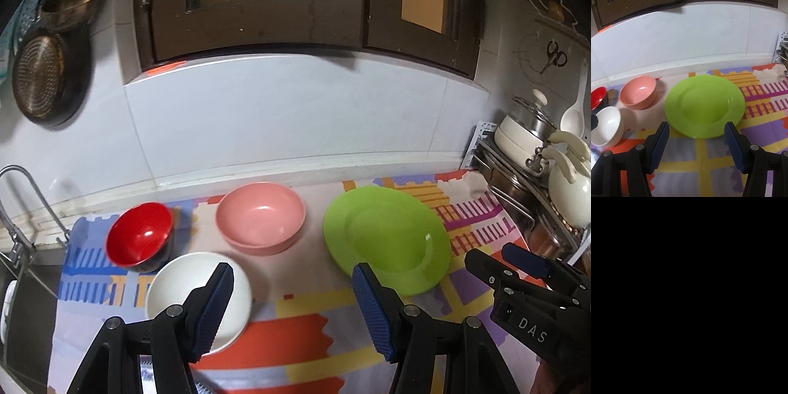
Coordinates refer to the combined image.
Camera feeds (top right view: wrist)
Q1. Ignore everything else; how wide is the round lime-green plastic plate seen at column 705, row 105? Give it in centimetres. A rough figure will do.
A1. 21 cm

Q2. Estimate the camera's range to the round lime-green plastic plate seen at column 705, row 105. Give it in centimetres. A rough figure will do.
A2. 31 cm

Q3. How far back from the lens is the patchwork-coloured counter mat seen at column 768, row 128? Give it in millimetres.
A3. 245 mm

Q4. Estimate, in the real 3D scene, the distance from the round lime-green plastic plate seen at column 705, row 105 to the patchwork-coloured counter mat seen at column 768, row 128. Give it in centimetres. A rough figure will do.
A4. 18 cm

